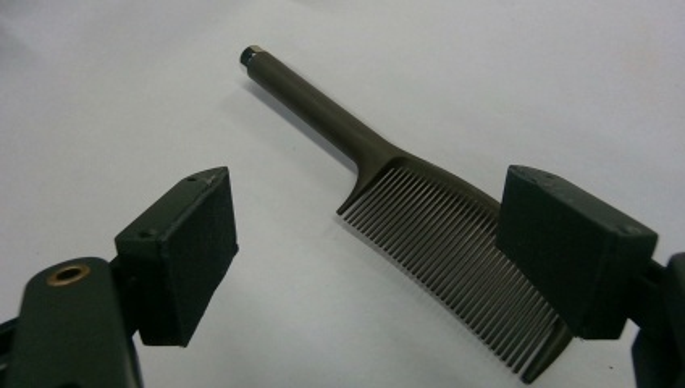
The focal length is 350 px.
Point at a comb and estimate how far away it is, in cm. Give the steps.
Position in the image: (412, 206)
Opposite edges: (243, 52), (568, 343)
Span in pixels = sqrt((568 - 243)**2 + (343 - 52)**2) = 436 px
Real span ~ 22.1 cm
Depth = focal length * real span / span in pixels = 350 * 22.1 / 436 = 17.7 cm
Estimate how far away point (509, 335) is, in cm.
13.7
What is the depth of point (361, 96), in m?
0.21
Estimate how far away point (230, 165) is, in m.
0.20
